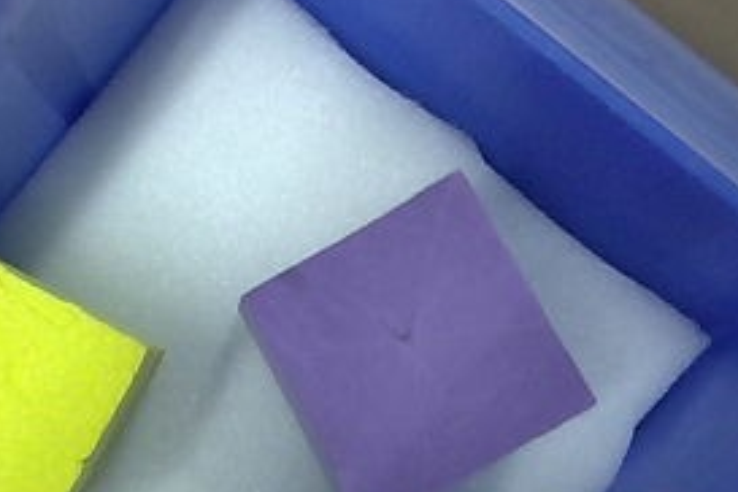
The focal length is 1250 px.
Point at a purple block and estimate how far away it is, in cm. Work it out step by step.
Location: (414, 352)
Edges: (347, 236), (480, 468)
Size in pixels = √((480 - 347)² + (468 - 236)²) = 267 px
Actual size ≈ 6.0 cm
Depth = focal length × actual size / size in pixels = 1250 × 6.0 / 267 = 28.1 cm
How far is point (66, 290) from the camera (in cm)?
33.8
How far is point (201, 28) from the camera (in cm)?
33.8
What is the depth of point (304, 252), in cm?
33.8
